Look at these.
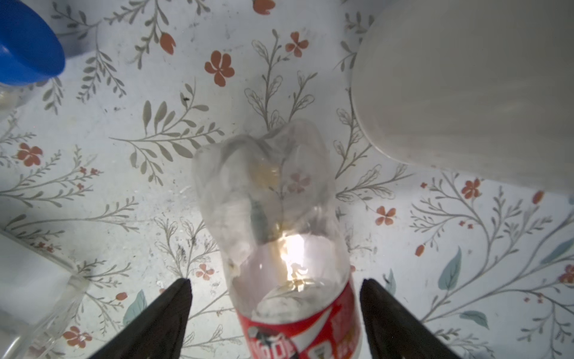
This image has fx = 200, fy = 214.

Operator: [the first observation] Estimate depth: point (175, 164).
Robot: About 12.6cm.
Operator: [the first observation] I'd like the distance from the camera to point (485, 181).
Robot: About 13.1cm.
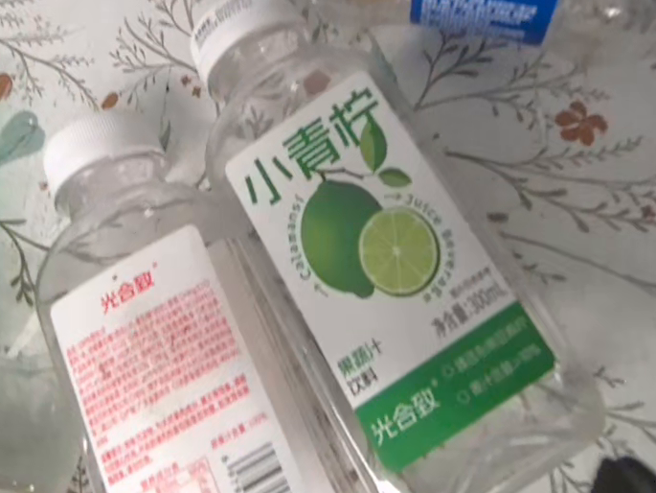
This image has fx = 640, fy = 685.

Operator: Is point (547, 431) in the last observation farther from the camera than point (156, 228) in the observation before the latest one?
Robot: Yes.
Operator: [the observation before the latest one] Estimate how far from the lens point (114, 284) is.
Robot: About 14.1cm.
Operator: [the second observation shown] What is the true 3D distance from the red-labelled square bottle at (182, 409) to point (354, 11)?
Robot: About 12.5cm.
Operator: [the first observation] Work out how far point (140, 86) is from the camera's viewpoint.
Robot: About 11.7cm.
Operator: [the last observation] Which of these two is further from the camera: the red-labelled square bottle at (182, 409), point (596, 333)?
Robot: Point (596, 333).
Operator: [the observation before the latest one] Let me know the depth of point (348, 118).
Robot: About 12.2cm.
